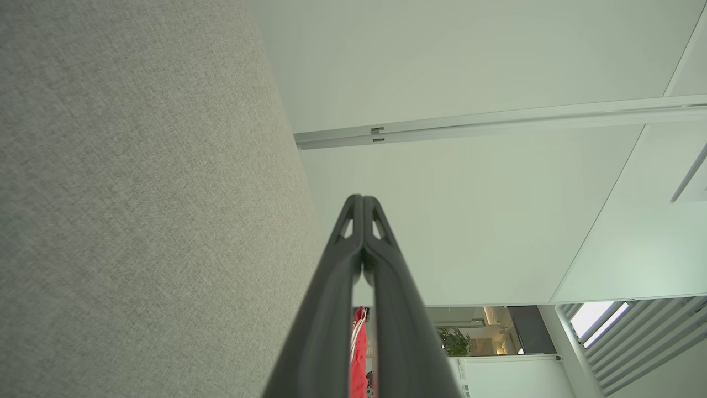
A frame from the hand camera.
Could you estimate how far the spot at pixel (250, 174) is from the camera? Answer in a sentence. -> Along the camera's viewing axis, the spot at pixel (250, 174) is 264 millimeters out.
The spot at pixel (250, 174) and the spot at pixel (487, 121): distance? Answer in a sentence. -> In the real scene, the spot at pixel (250, 174) and the spot at pixel (487, 121) are separated by 645 millimeters, point to point.
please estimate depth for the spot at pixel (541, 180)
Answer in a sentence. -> The spot at pixel (541, 180) lies at roughly 779 millimeters from the camera.
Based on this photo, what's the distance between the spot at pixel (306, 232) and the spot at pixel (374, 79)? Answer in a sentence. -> The distance from the spot at pixel (306, 232) to the spot at pixel (374, 79) is 436 millimeters.
